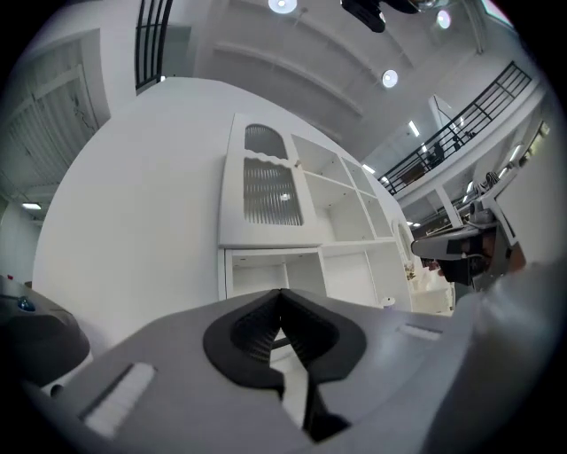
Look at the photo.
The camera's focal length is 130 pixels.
The range from the camera to pixel (246, 103) is four feet.
Of pixel (261, 268) and pixel (302, 146), the more remote from the camera is pixel (302, 146).
The distance between the lens and pixel (389, 129) is thirteen feet.
